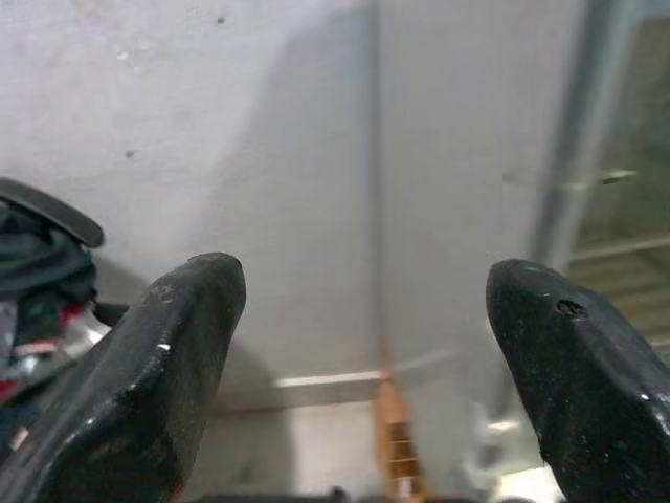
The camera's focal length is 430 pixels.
Query: Quick one: depth of point x=133, y=147?
Result: 69.2 centimeters.
Query: Is point x=315, y=276 nearer the camera than point x=41, y=97 is?
Result: No.
Query: Point x=204, y=129 vs point x=22, y=302: is the first one farther from the camera?
Result: Yes.
